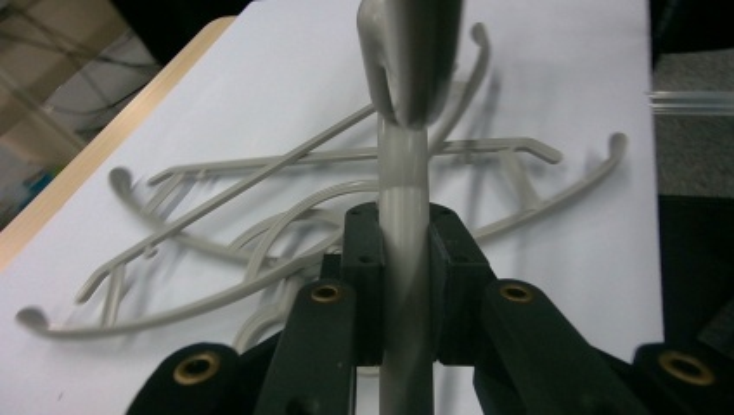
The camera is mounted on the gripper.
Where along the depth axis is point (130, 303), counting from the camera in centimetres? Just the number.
28.3

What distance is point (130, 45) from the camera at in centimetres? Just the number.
156.2

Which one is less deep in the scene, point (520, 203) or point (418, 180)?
point (418, 180)

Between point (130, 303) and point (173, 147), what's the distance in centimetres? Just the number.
17.4

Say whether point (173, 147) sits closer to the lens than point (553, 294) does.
no

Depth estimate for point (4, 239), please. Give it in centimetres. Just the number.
39.7

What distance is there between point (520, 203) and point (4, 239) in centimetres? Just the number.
51.2

